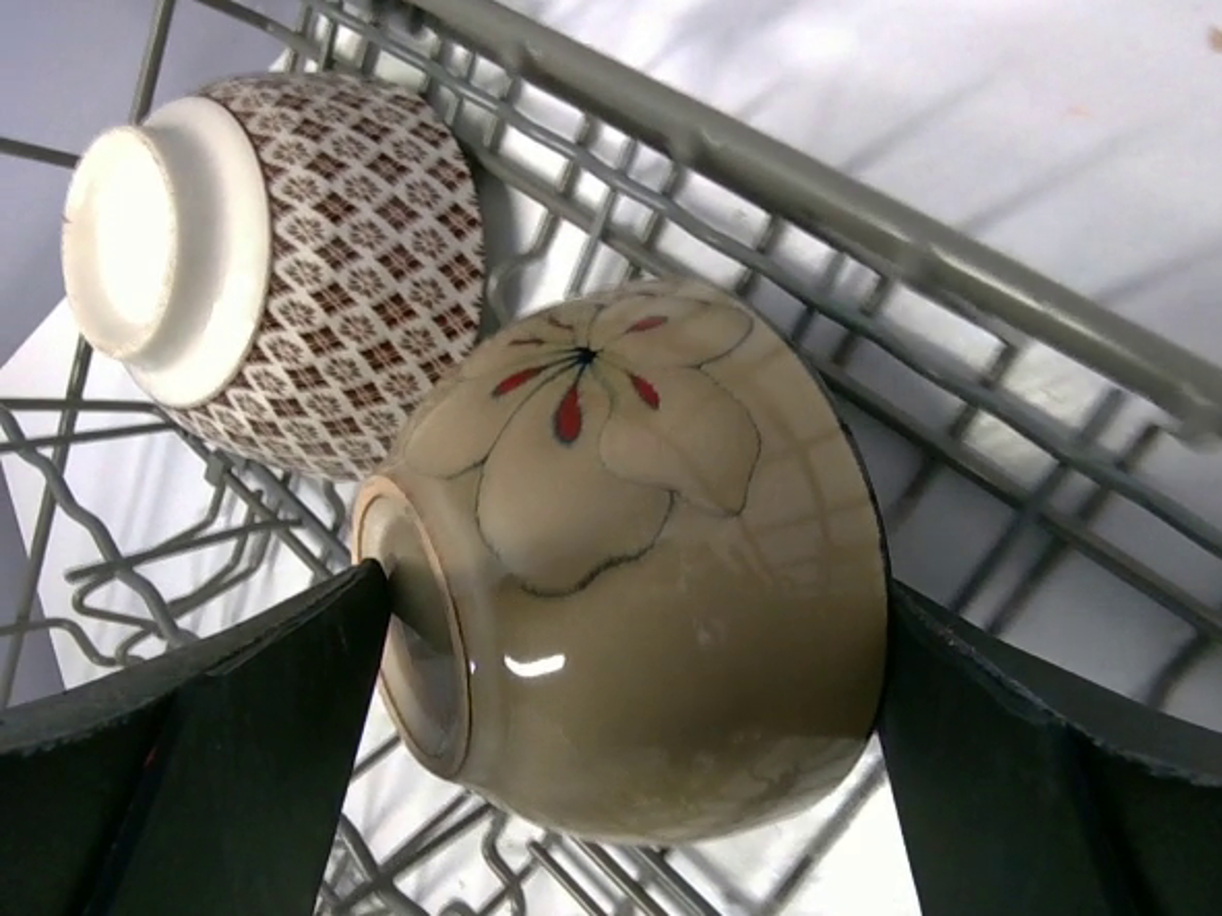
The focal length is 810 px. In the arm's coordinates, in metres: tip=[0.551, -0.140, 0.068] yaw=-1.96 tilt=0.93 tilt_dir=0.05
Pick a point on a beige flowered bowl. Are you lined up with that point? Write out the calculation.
Beige flowered bowl: pixel (623, 526)
Spot straight below the gripper: (626, 591)
Gap right in the picture ~ 0.019 m
Gap up in the picture ~ 0.017 m
Picture right, in the arm's axes = (cos(yaw), sin(yaw)) = (cos(-1.96), sin(-1.96)) = (-0.379, -0.925)
Picture up, in the arm's axes = (-sin(yaw), cos(yaw)) = (0.925, -0.379)
Move = gap right * picture right + gap up * picture up = 0.019 * (-0.379, -0.925) + 0.017 * (0.925, -0.379) = (0.009, -0.024) m
New position = tip + move = (0.551, -0.140) + (0.009, -0.024) = (0.560, -0.164) m
Length of the move = sqrt(0.009**2 + (-0.024)**2) = 0.026 m
Lined up (within 0.02 m)? 0.026 >= 0.02, so no
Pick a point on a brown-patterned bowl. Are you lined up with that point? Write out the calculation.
Brown-patterned bowl: pixel (273, 240)
Spot straight below the gripper: (626, 591)
Gap right in the picture ~ -0.092 m
Gap up in the picture ~ 0.072 m
Picture right, in the arm's axes = (cos(yaw), sin(yaw)) = (cos(-1.96), sin(-1.96)) = (-0.379, -0.925)
Picture up, in the arm's axes = (-sin(yaw), cos(yaw)) = (0.925, -0.379)
Move = gap right * picture right + gap up * picture up = -0.092 * (-0.379, -0.925) + 0.072 * (0.925, -0.379) = (0.101, 0.058) m
New position = tip + move = (0.551, -0.140) + (0.101, 0.058) = (0.652, -0.082) m
Length of the move = sqrt(0.101**2 + 0.058**2) = 0.116 m
Lined up (within 0.02 m)? 0.116 >= 0.02, so no
